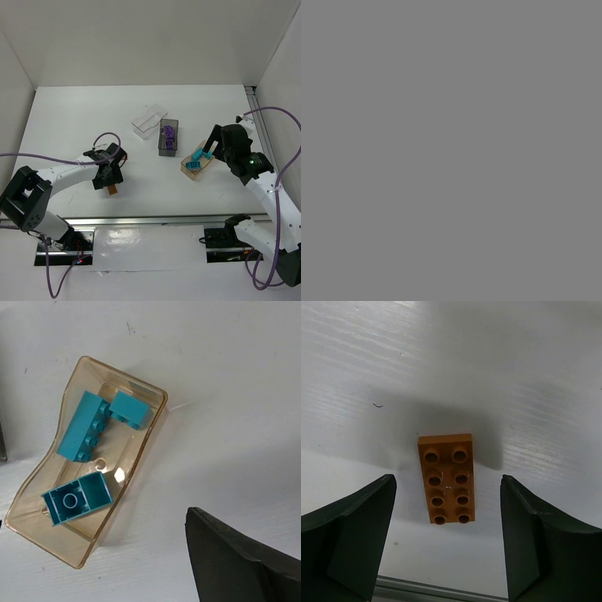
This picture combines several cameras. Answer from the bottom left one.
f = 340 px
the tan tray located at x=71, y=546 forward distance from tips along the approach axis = 8.0 centimeters
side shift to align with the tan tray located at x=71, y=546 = 2.8 centimeters to the left
